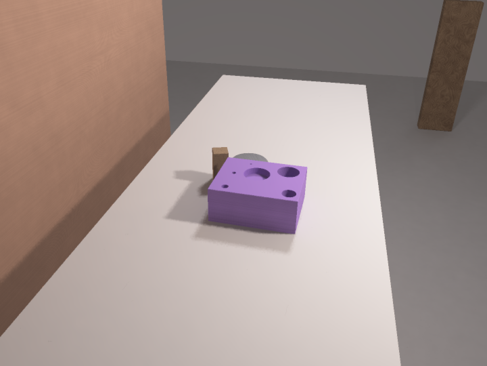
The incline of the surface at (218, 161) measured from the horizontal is 90 degrees.
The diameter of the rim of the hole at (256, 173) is 5.2 cm.
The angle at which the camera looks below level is 29 degrees.
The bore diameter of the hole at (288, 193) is 2.6 cm.
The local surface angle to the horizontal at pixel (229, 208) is 90 degrees.
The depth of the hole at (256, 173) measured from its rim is 1.3 cm.
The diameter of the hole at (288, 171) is 4.4 cm.
